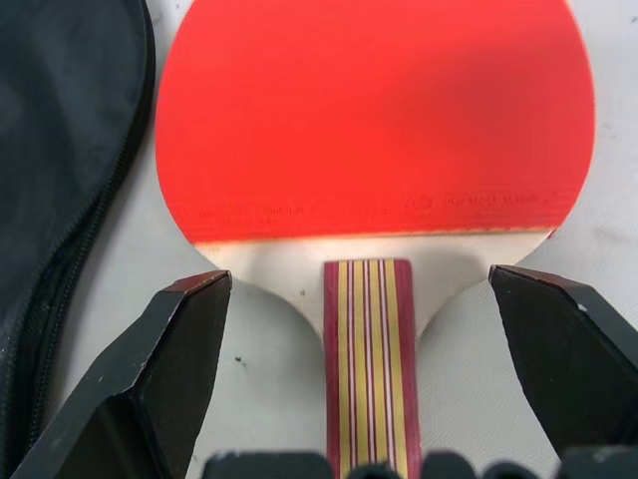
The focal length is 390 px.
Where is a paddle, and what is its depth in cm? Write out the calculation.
Position in the image: (284, 164)
Edges: (188, 239), (542, 239)
Apparent span = 542 - 188 = 354 px
True span ≈ 10.4 cm
Depth = focal length · true span / apparent span = 390 · 10.4 / 354 = 11.5 cm
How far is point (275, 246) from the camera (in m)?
0.119
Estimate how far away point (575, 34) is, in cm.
12.0
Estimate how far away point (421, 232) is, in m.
0.114
